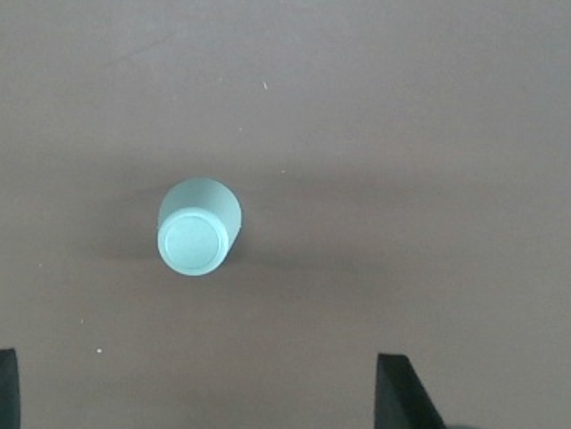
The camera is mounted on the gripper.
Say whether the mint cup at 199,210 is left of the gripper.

Yes.

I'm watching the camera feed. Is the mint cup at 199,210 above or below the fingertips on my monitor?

Above.

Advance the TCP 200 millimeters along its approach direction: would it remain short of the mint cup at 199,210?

Yes.

